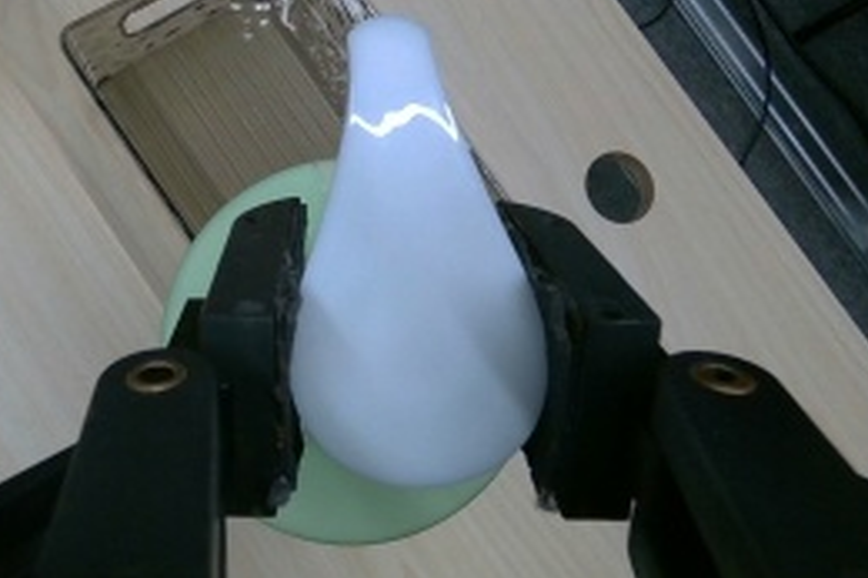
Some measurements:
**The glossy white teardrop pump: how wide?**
3 cm

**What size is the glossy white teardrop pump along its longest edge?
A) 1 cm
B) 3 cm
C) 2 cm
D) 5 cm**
D

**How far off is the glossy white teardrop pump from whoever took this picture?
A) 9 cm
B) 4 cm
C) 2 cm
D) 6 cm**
A

